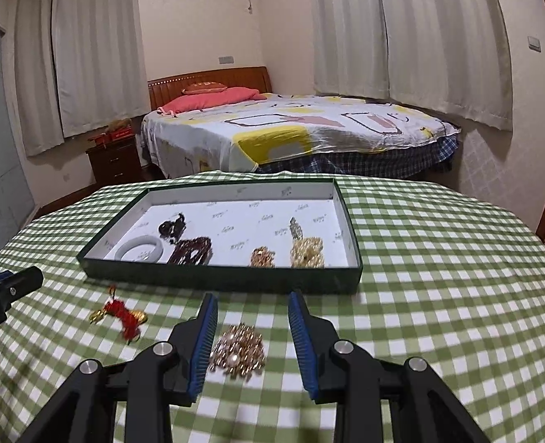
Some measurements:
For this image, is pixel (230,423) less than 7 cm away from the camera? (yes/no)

No

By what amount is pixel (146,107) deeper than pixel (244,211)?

162.3 cm

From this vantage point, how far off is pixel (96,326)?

19.2 cm

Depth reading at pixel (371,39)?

131.2 cm

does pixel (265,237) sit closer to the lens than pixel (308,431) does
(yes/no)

No

